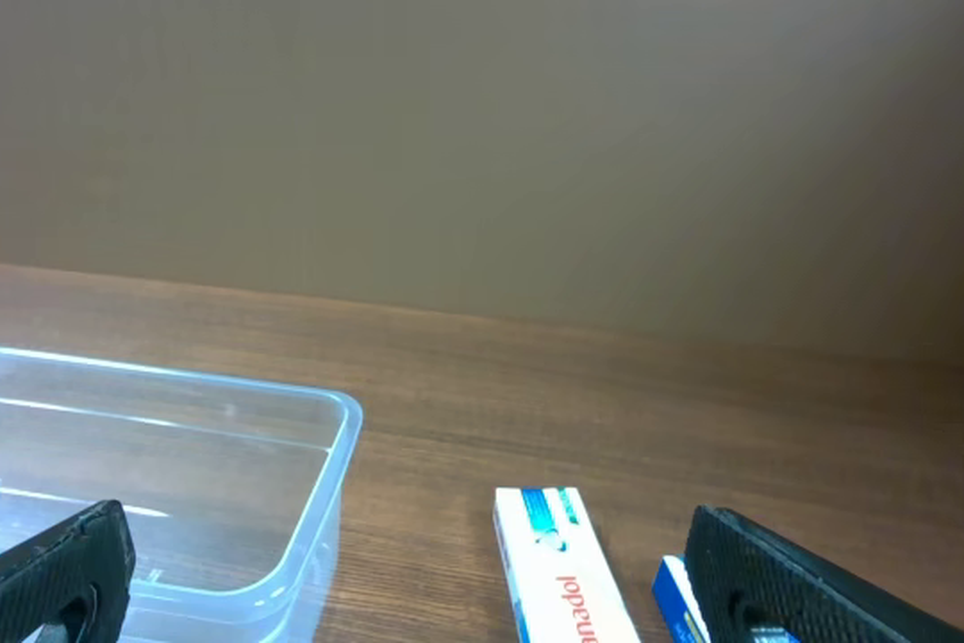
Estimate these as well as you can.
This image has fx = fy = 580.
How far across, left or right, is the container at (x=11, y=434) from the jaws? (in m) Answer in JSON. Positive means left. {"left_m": 0.237}
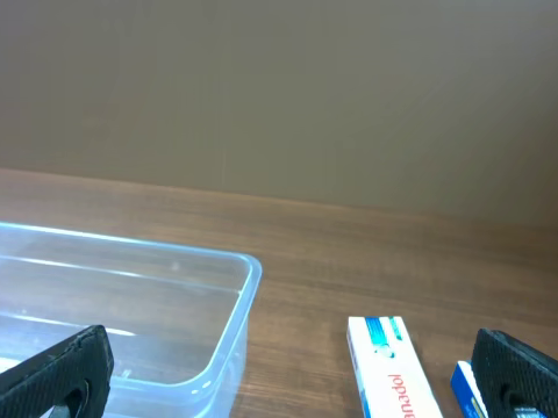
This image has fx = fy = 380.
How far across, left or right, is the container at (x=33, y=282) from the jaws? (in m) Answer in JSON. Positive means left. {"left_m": 0.237}
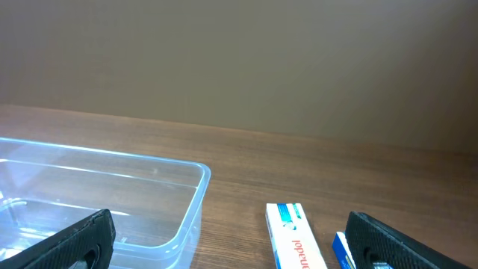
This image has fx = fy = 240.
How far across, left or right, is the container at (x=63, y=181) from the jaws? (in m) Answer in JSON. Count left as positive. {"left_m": 0.239}
